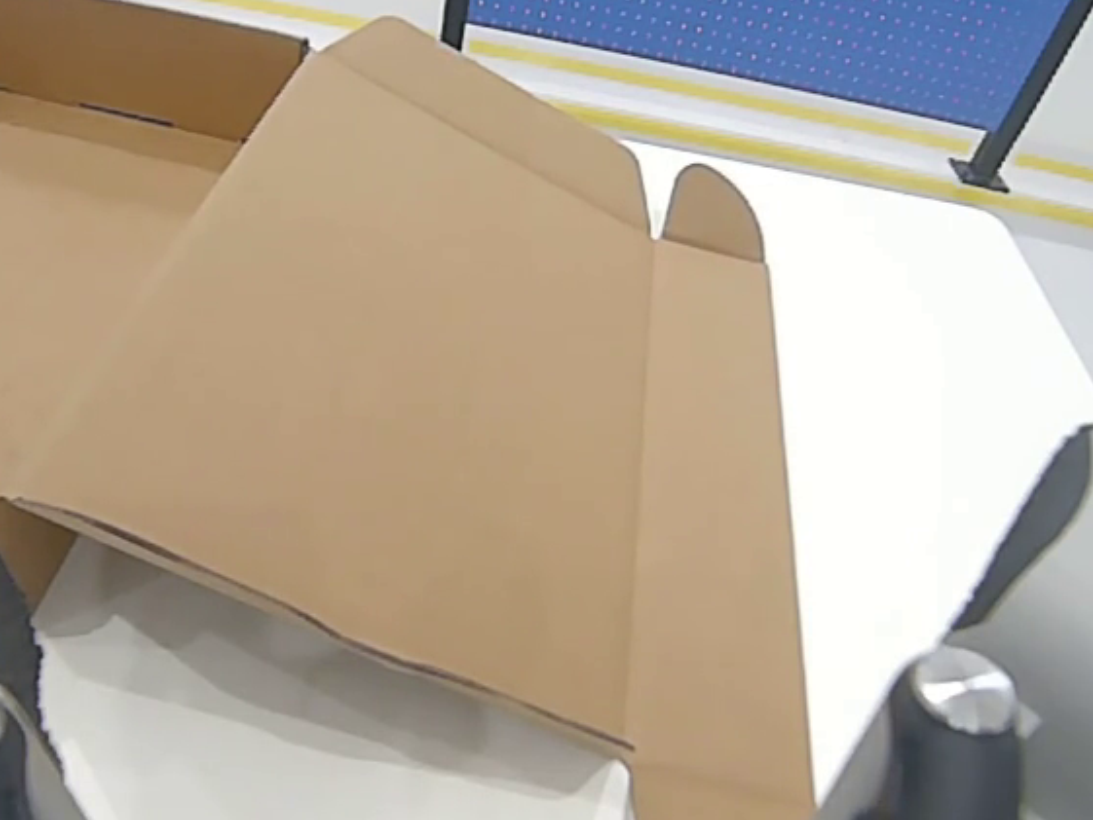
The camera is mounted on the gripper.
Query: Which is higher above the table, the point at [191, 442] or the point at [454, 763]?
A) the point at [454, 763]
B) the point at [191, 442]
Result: B
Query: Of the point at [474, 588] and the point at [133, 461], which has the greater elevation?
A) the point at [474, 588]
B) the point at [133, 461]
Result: B
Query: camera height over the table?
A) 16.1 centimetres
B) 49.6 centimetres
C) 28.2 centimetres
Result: C
